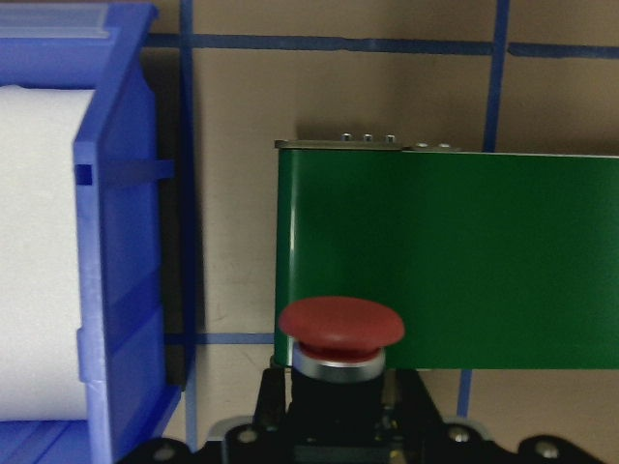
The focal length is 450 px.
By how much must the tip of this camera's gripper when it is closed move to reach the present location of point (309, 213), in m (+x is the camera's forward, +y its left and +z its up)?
(0.132, 0.014, 0.071)

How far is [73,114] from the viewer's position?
32.2cm

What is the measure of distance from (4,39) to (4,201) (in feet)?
0.381

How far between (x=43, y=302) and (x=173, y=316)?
9.8 cm

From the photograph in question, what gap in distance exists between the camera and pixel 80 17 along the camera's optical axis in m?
0.284

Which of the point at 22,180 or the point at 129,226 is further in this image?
the point at 22,180

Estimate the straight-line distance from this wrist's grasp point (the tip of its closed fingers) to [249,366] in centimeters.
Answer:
24.2

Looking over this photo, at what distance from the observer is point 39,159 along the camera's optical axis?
326 millimetres

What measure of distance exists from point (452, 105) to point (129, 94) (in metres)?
0.236

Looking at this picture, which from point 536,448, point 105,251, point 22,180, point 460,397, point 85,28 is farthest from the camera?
point 460,397

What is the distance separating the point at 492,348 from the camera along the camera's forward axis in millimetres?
311

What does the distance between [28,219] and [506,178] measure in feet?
1.118

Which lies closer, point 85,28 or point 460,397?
point 85,28

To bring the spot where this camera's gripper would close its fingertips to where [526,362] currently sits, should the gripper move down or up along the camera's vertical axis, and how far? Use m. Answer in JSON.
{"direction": "down", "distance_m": 0.032}

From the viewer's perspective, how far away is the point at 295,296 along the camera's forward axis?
302mm

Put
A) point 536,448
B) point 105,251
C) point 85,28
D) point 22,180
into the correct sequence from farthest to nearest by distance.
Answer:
point 22,180
point 85,28
point 105,251
point 536,448

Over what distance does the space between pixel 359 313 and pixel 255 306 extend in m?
0.230

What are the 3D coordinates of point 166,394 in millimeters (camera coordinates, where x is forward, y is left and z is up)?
(366, 118, -131)

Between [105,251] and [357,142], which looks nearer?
[105,251]

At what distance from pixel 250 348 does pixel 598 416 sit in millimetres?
319

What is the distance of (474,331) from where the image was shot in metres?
0.309

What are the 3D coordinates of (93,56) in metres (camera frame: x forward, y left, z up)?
(0.290, 0.142, 0.115)

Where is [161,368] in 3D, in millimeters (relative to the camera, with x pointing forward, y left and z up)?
(366, 123, -110)

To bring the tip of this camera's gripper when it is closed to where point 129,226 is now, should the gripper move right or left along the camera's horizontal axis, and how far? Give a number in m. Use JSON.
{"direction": "left", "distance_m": 0.133}

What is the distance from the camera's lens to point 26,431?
0.346 meters

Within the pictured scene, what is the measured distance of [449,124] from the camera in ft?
1.165

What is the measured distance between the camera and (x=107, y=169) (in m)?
0.241
